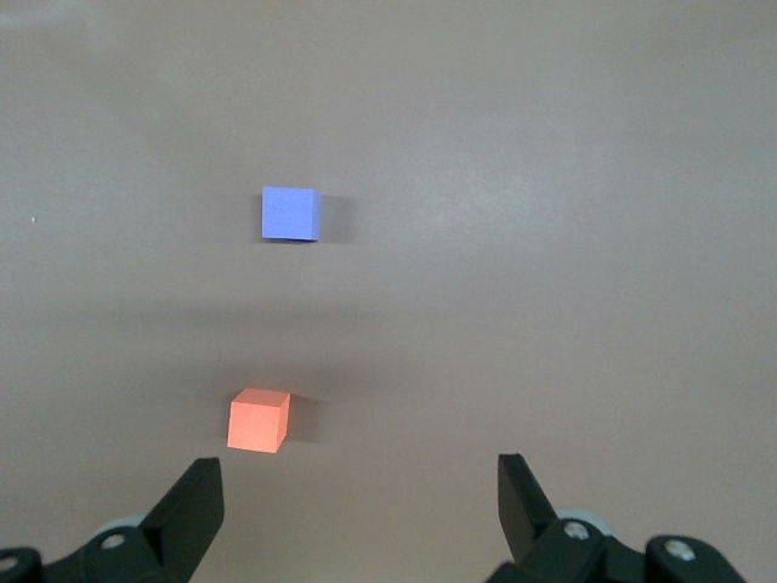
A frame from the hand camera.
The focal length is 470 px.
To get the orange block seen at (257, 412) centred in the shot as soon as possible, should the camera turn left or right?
left
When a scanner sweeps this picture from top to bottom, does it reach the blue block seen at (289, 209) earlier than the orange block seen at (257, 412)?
yes
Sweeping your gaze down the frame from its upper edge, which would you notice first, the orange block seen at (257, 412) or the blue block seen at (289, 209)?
the blue block
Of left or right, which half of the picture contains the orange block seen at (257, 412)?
left
